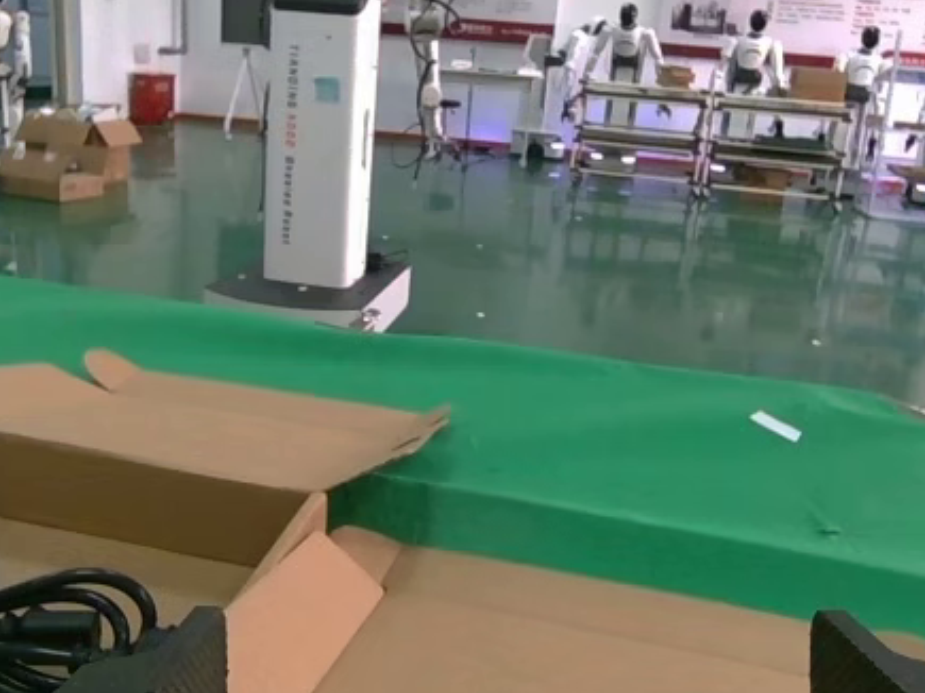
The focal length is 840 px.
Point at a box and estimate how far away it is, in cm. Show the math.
Pixel: (813, 86)
Edges: (792, 82), (845, 87)
Apparent span = √((845 − 792)² + (87 − 82)²) = 53 px
Actual span ≈ 33.9 cm
Distance from the camera = focal length × actual span / apparent span = 840 × 33.9 / 53 = 537.3 cm
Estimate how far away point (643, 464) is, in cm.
59.3
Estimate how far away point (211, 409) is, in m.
0.637
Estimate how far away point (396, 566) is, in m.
0.471
